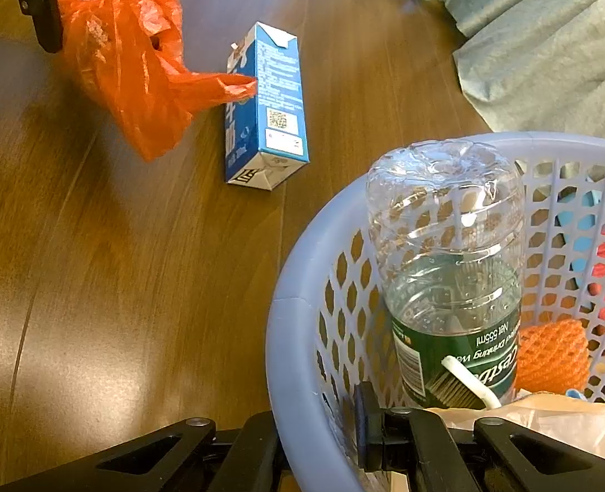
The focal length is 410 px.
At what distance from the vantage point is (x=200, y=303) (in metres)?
0.300

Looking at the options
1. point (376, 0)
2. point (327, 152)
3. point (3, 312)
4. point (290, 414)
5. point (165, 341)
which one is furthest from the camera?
point (376, 0)

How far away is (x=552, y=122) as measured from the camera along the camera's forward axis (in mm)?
727

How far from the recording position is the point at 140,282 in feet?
0.926

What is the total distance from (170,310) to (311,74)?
333 millimetres

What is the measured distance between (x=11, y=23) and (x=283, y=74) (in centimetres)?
26.3

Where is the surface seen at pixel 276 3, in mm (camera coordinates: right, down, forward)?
(-40, -335, 537)

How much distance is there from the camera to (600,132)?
0.690 m

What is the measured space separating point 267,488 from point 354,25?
0.718 meters

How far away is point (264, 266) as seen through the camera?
343 mm

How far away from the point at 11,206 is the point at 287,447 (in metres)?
0.263

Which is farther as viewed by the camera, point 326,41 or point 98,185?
point 326,41

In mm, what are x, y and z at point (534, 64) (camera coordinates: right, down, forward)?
(421, -357, 694)

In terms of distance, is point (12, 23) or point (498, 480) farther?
point (12, 23)

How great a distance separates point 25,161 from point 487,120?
2.578ft

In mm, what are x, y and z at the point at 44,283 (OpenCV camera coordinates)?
(-164, 18, 244)

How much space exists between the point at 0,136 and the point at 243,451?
30.7 centimetres

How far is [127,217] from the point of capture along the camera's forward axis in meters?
0.297

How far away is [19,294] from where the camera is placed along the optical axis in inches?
9.10

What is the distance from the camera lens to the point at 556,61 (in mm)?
671

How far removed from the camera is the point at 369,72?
0.591 m

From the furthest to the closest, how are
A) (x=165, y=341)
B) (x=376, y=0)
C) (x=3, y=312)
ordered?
(x=376, y=0), (x=165, y=341), (x=3, y=312)

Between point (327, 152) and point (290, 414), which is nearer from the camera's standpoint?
point (290, 414)
